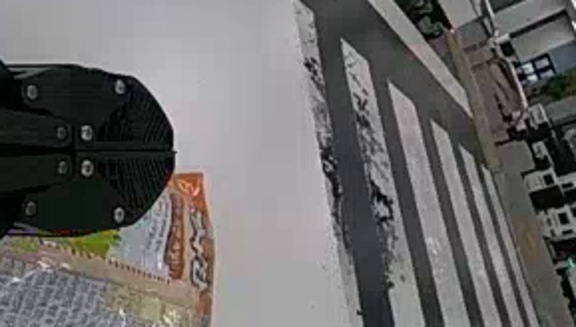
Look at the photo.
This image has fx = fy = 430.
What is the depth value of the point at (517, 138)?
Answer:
6.604 meters
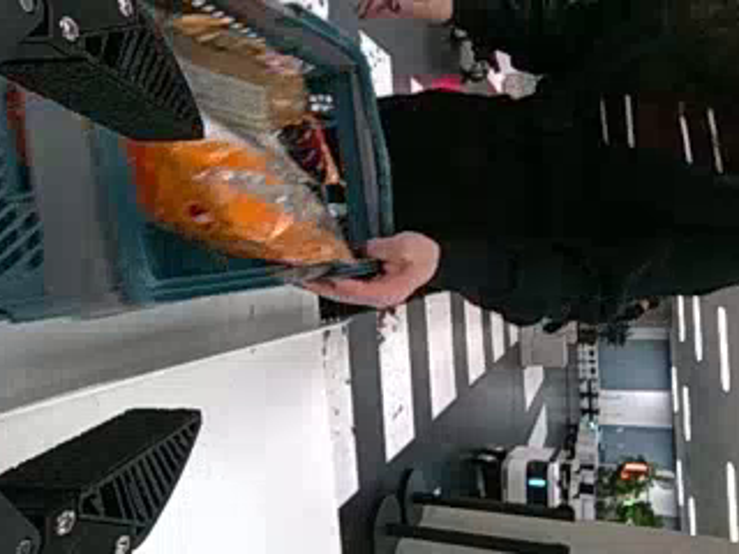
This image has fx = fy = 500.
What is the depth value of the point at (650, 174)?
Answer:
0.660 meters
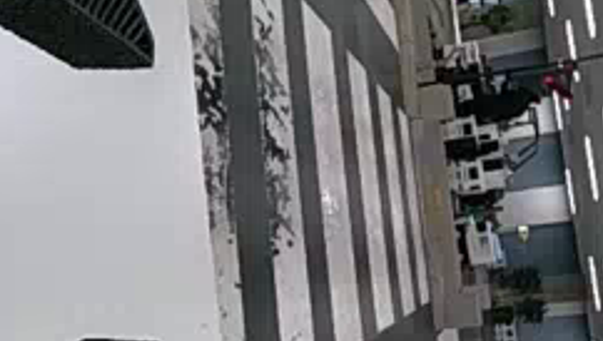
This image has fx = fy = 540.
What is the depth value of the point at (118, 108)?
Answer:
0.559 meters
